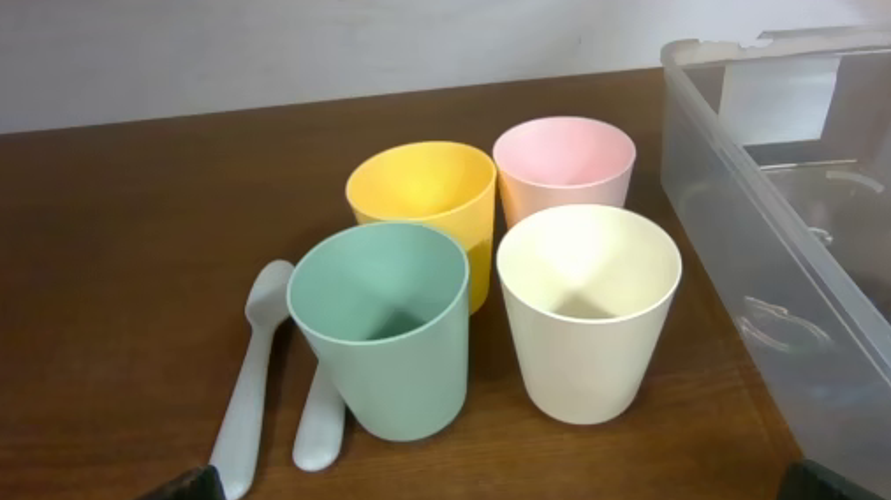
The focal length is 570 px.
If the right half of the photo were blacked out, could you still see the part of the container at (868,143)?
no
If this photo were printed as a transparency, would the cup appear on the left or right when viewed face-down?
left
If this photo were rotated 180 degrees, would the cup end up left of centre?
yes
Suppose the lens faces north horizontally: is the container at (868,143) more to the west or east of the image centre?
east
